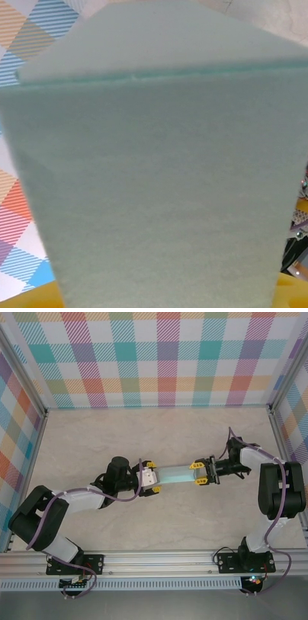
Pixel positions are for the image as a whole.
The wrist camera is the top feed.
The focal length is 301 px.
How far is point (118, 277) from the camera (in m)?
0.06
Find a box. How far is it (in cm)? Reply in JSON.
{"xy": [167, 177], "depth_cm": 4.7}
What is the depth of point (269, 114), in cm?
4.5
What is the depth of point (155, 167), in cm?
4.7
